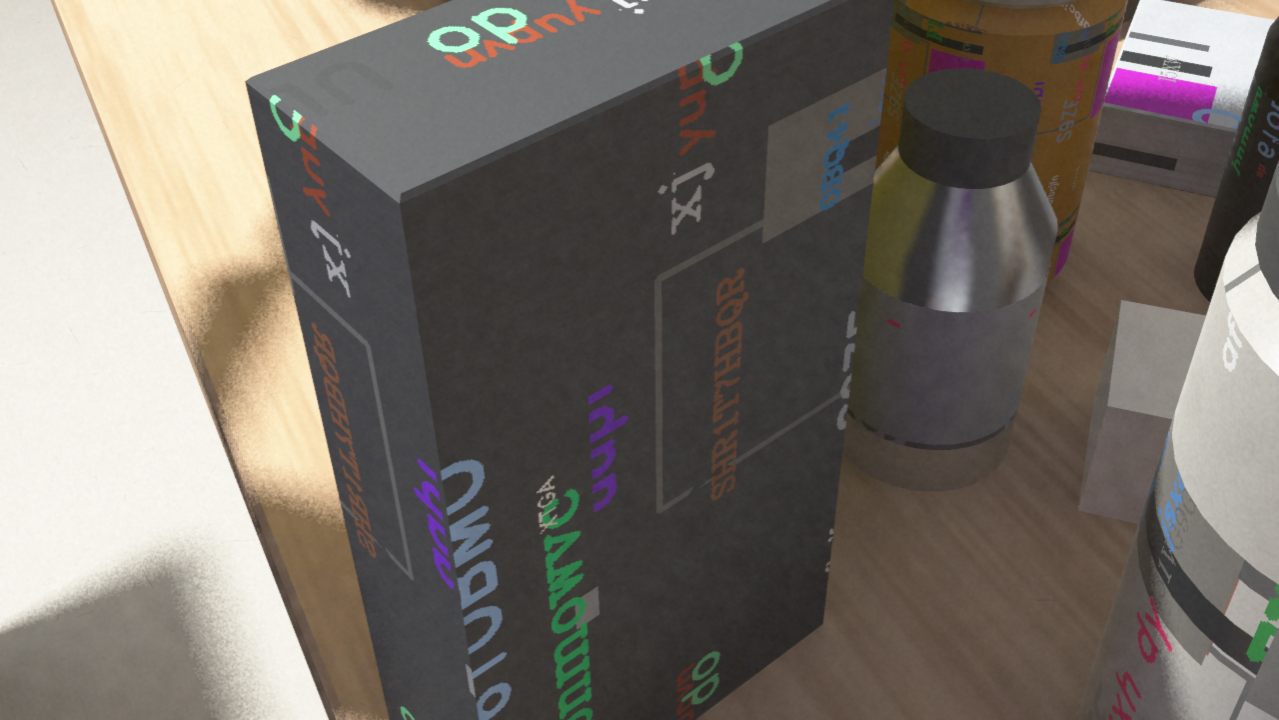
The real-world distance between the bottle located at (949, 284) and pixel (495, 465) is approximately 6 inches.
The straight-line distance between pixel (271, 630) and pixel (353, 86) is 47 inches.
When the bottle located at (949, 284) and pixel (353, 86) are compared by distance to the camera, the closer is pixel (353, 86).
